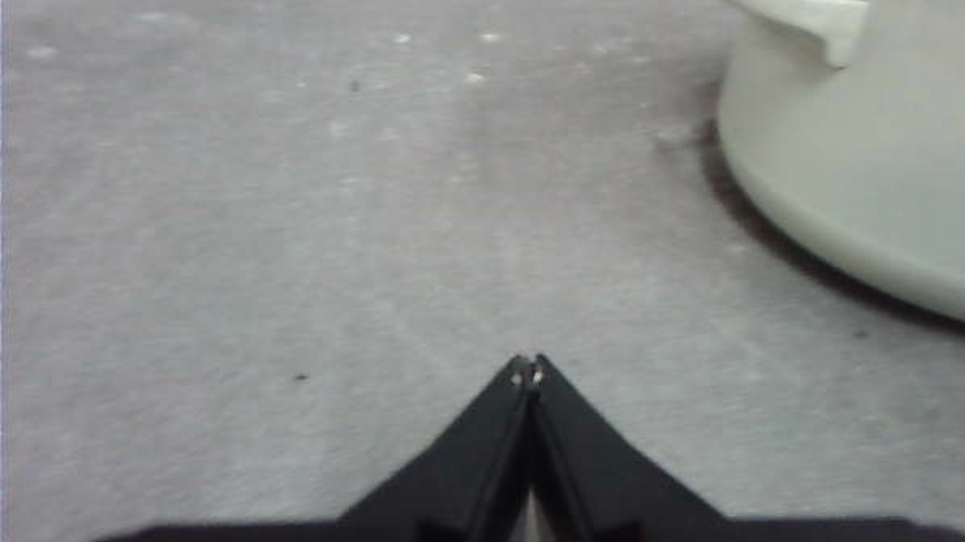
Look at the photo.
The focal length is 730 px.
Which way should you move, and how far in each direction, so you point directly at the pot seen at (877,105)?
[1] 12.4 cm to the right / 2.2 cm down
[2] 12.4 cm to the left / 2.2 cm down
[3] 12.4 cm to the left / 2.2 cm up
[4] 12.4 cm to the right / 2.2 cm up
[4] 12.4 cm to the right / 2.2 cm up
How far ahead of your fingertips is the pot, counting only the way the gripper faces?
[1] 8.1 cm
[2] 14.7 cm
[2] 14.7 cm
